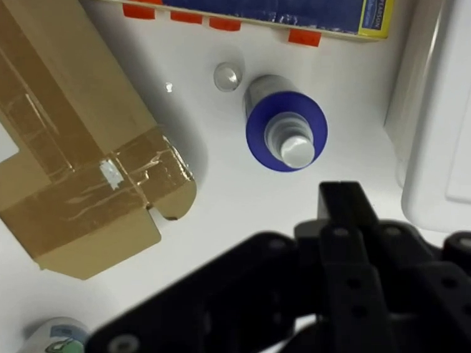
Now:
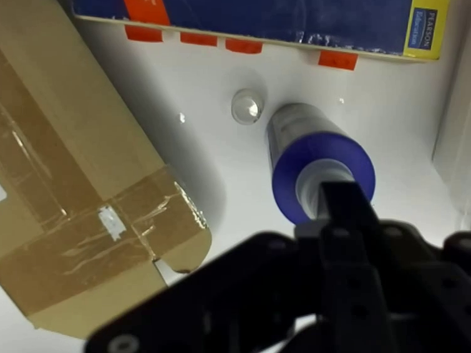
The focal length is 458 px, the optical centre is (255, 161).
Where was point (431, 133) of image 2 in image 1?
[383, 102]
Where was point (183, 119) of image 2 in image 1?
[170, 88]
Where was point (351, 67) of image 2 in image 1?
[316, 44]
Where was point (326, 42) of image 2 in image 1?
[294, 21]
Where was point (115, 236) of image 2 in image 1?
[114, 186]
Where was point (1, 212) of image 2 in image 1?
[13, 165]
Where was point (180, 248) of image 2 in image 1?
[170, 197]
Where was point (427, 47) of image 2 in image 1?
[378, 27]
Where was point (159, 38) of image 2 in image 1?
[152, 16]
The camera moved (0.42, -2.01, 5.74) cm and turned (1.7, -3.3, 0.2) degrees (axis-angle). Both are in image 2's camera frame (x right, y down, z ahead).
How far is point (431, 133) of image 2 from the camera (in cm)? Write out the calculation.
In image 1: (383, 102)
Lens distortion: small
Corrected for the turn = (383, 102) rotated by (-1.7, 3.3, -0.2) degrees = (411, 114)
Parallax in x = 411 - 431 = -20 px
Pixels from centre = 411 - 255 = 156 px
Depth = (focal length × move right - pixels from centre × move ahead) / parallax = (458 × 0.42 - 156 × 5.74) / (-20) = (192.36 - 895.44) / (-20) = -703.08 / (-20) = 35.2 cm
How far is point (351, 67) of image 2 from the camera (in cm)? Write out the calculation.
In image 1: (316, 44)
Lens distortion: small
Corrected for the turn = (316, 44) rotated by (-1.7, 3.3, -0.2) degrees = (342, 57)
Parallax in y = 57 - 67 = -10 px
Pixels from centre = 57 - 161 = -104 px
Depth = (focal length × move down - pixels from centre × move ahead) / parallax = (458 × (-2.01) - (-104) × 5.74) / (-10) = (-920.58 - (-596.96)) / (-10) = -323.62 / (-10) = 32.4 cm
